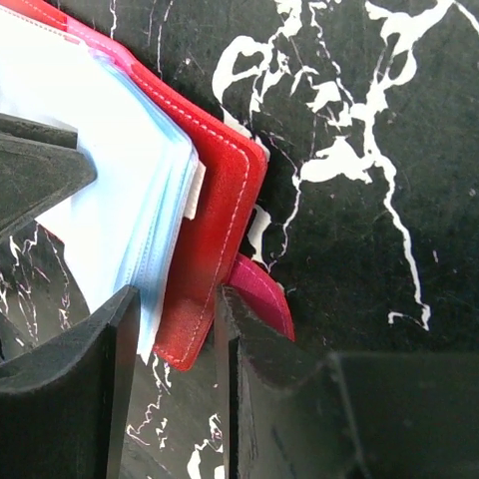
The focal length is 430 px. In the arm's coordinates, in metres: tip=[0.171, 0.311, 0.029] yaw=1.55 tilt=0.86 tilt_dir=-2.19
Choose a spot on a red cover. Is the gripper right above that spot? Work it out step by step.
Red cover: pixel (233, 159)
Where the gripper would land: (187, 288)
Error right in the picture: about 0.018 m
Error up in the picture: about 0.048 m
Picture right, in the arm's axes = (cos(yaw), sin(yaw)) = (cos(1.55), sin(1.55)) = (0.021, 1.000)
Picture up, in the arm's axes = (-sin(yaw), cos(yaw)) = (-1.000, 0.021)
Move = error right * picture right + error up * picture up = 0.018 * (0.021, 1.000) + 0.048 * (-1.000, 0.021) = (-0.048, 0.019) m
Goal = tip + move = (0.171, 0.311) + (-0.048, 0.019) = (0.123, 0.330) m
Distance to move = sqrt((-0.048)^2 + 0.019^2) = 0.052 m
Lined up (within 0.02 m)? 0.052 >= 0.02, so no
